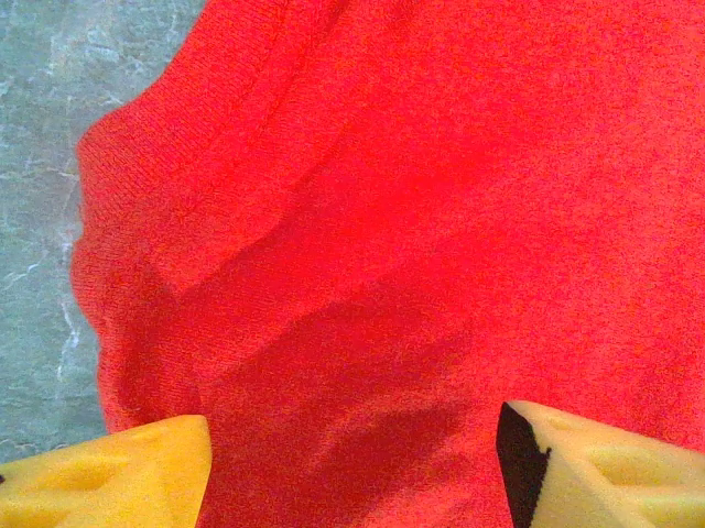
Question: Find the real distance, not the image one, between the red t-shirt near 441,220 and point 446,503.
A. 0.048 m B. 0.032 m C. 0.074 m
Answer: C

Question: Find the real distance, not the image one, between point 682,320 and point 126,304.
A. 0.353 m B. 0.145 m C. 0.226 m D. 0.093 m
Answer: B

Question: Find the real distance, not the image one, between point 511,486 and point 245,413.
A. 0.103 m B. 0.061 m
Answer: B

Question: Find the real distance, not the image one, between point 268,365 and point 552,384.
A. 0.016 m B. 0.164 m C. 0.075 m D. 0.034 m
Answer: C

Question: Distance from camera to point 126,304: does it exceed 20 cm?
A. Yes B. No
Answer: B

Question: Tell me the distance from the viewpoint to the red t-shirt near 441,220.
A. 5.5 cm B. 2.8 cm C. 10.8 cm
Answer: C

